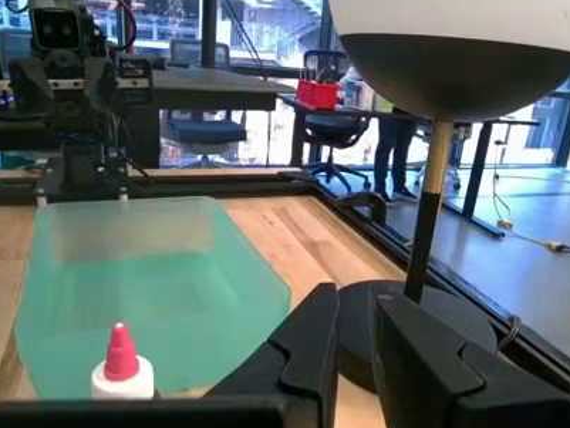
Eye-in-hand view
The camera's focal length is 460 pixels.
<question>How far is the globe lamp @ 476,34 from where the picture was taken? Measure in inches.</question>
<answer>Its depth is about 10.0 inches.</answer>
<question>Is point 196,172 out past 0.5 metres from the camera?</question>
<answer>Yep.</answer>
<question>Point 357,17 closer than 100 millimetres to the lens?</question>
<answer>Nope.</answer>
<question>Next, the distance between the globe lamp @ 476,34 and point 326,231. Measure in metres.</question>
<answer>Roughly 0.427 metres.</answer>
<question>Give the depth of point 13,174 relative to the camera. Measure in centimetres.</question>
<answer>Point 13,174 sits about 74.2 centimetres away.</answer>
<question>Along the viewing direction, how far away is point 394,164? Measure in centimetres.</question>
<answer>Roughly 363.2 centimetres from the viewpoint.</answer>
